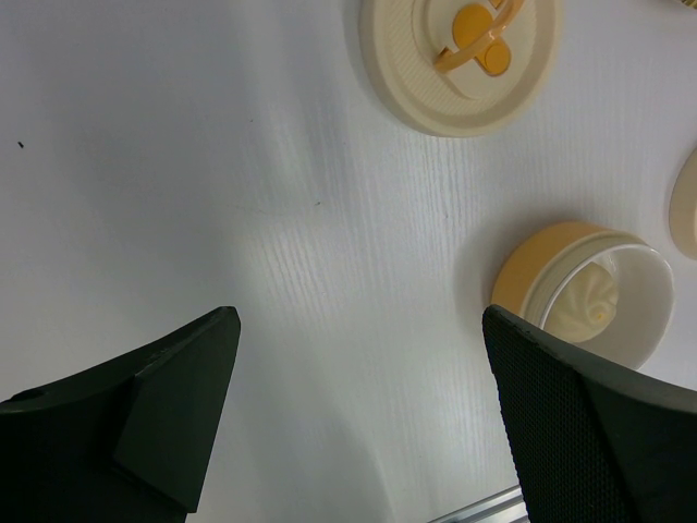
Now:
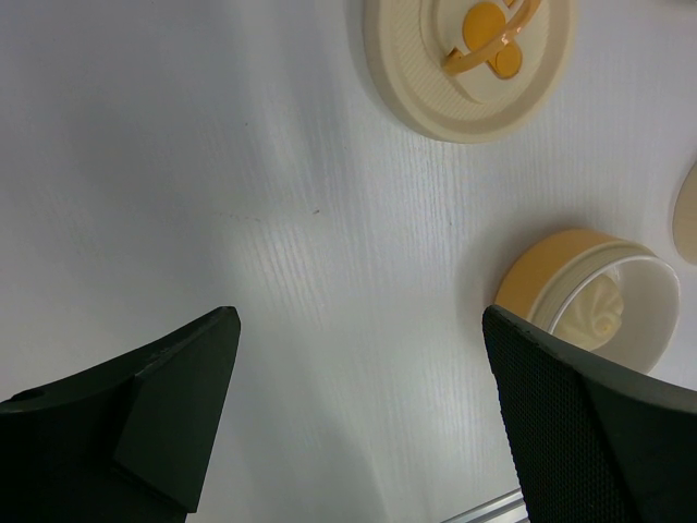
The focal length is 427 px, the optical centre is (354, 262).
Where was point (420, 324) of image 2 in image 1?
[420, 314]
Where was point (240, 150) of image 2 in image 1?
[245, 146]
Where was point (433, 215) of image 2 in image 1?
[430, 207]
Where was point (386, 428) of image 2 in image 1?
[388, 418]
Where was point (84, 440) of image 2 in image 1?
on the gripper
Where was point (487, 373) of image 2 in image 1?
[487, 368]
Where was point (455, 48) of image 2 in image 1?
[446, 47]
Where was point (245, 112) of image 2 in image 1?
[249, 110]
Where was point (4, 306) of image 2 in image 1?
[27, 293]
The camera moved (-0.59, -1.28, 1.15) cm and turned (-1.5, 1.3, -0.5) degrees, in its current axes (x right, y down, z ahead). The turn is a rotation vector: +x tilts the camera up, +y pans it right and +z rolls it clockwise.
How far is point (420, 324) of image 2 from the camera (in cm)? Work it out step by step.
Same point in image 1: (420, 314)
Lens distortion: small
Corrected for the turn = (420, 314) rotated by (1.5, -1.3, 0.5) degrees = (410, 303)
Disparity in y = 303 − 324 = -21 px
Pixels from centre = 303 − 262 = 41 px
Depth = (focal length × move down − pixels from centre × move ahead) ÷ disparity = (427 × (-1.28) − 41 × 1.15) ÷ (-21) = (-546.56 − 47.15) ÷ (-21) = -593.71 ÷ (-21) = 28.3 cm
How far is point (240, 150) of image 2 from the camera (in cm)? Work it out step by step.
Same point in image 1: (245, 146)
Lens distortion: small
Corrected for the turn = (245, 146) rotated by (1.5, -1.3, 0.5) degrees = (235, 132)
Disparity in y = 132 − 150 = -18 px
Pixels from centre = 132 − 262 = -130 px
Depth = (focal length × move down − pixels from centre × move ahead) ÷ disparity = (427 × (-1.28) − (-130) × 1.15) ÷ (-18) = (-546.56 − (-149.5)) ÷ (-18) = -397.06 ÷ (-18) = 22.1 cm
